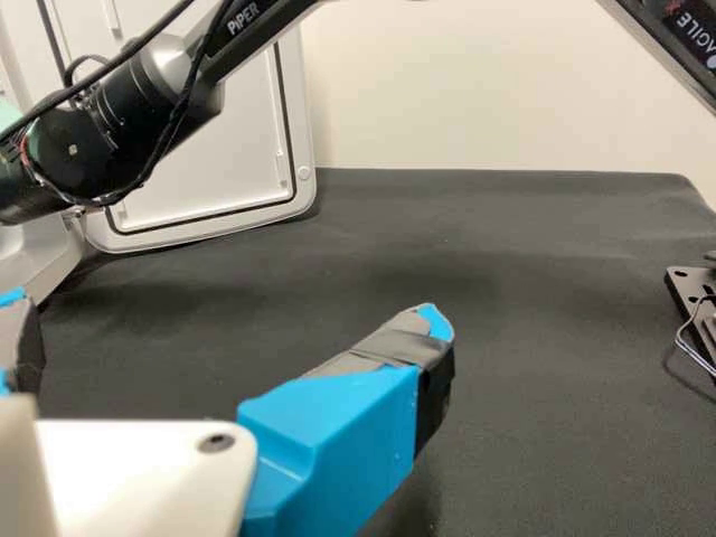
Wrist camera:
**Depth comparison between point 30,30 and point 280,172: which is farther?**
Point 280,172

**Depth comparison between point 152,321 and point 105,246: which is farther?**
Point 105,246

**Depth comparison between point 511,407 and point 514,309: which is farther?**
Point 514,309

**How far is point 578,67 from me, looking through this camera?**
656 mm

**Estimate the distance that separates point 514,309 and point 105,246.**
421 mm

